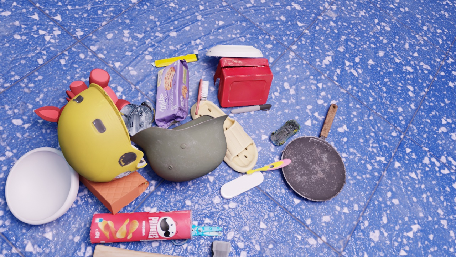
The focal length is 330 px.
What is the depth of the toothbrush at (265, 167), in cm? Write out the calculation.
Edge pixels: (247, 174), (291, 160)
Real size across the view ≈ 13.2 cm
Size in the image = √((291 - 247)² + (174 - 160)²) = 46 px
Distance = focal length · real size / size in the image = 330 · 13.2 / 46 = 94.7 cm
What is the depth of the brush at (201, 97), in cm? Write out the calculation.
Edge pixels: (201, 78), (196, 114)
Real size across the view ≈ 10.8 cm
Size in the image = √((201 - 196)² + (114 - 78)²) = 36 px
Distance = focal length · real size / size in the image = 330 · 10.8 / 36 = 99.0 cm
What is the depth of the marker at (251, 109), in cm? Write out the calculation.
Edge pixels: (230, 111), (271, 106)
Real size across the view ≈ 13.0 cm
Size in the image = √((271 - 230)² + (111 - 106)²) = 41 px
Distance = focal length · real size / size in the image = 330 · 13.0 / 41 = 104.6 cm
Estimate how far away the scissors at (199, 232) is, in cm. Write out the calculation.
Edge pixels: (170, 240), (222, 228)
Real size across the view ≈ 13.6 cm
Size in the image = √((222 - 170)² + (240 - 228)²) = 53 px
Distance = focal length · real size / size in the image = 330 · 13.6 / 53 = 84.7 cm
